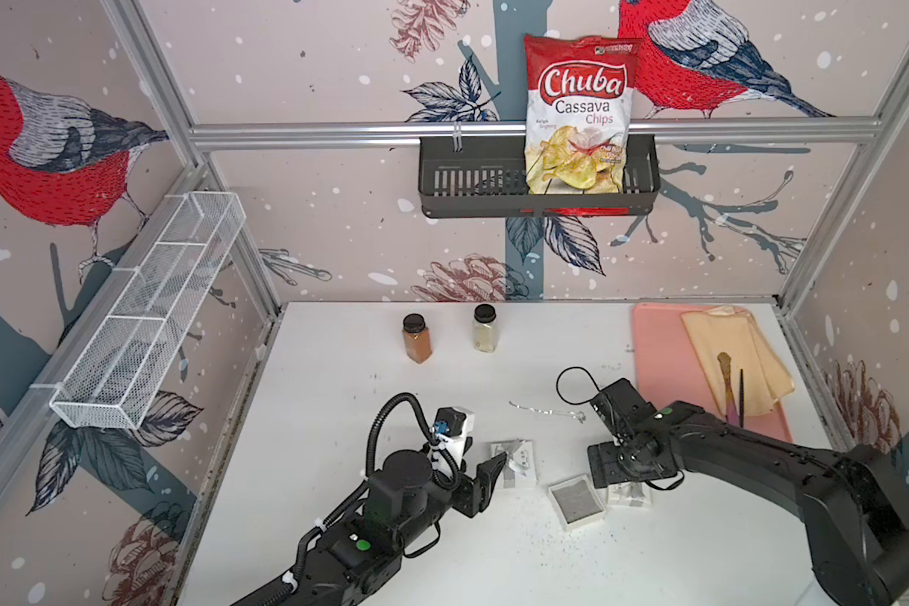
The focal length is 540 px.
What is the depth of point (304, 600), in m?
0.53
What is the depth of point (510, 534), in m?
0.90
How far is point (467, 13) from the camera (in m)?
0.84
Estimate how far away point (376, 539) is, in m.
0.63
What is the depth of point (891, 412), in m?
0.95
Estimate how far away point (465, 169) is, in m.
0.95
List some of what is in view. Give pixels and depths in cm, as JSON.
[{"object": "orange spice jar", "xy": [417, 338], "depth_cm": 106.7}, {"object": "white wire mesh shelf", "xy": [119, 373], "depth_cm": 71.6}, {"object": "horizontal aluminium frame bar", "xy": [790, 130], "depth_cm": 93.5}, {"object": "pale spice jar", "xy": [485, 326], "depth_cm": 108.5}, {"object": "beige folded cloth", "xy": [719, 329], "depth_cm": 116.3}, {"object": "iridescent purple spoon", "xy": [724, 358], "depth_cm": 111.2}]
